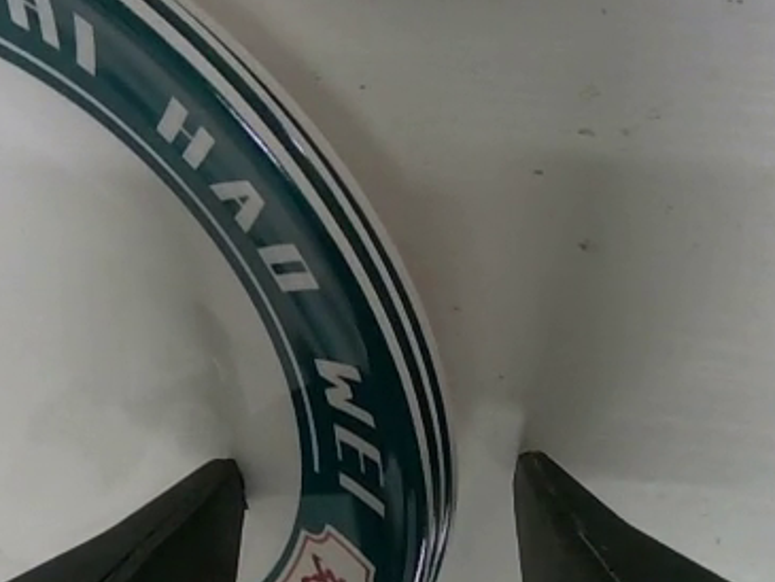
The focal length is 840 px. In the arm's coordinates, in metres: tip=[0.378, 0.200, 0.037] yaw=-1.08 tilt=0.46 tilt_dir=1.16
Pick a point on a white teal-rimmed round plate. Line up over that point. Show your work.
White teal-rimmed round plate: at (52, 262)
Spot straight below the gripper: (378, 471)
Offset right in the picture ≈ -0.057 m
Offset up in the picture ≈ 0.035 m
Picture right, in the arm's axes = (cos(yaw), sin(yaw)) = (cos(-1.08), sin(-1.08)) = (0.471, -0.882)
Picture up, in the arm's axes = (-sin(yaw), cos(yaw)) = (0.882, 0.471)
Move = offset right × picture right + offset up × picture up = -0.057 × (0.471, -0.882) + 0.035 × (0.882, 0.471) = (0.004, 0.067) m
Target = tip + move = (0.378, 0.200) + (0.004, 0.067) = (0.382, 0.267) m
Distance to move = √(0.004² + 0.067²) = 0.067 m
Lined up before moving (within 0.02 m)? 0.067 ≥ 0.02, so no
